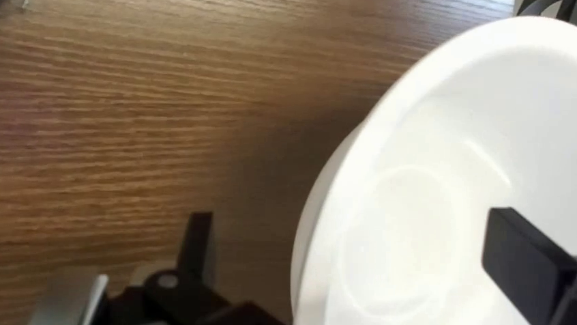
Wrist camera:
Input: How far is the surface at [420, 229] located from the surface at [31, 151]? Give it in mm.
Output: 176mm or so.
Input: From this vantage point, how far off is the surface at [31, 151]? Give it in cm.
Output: Close to 17.1cm.
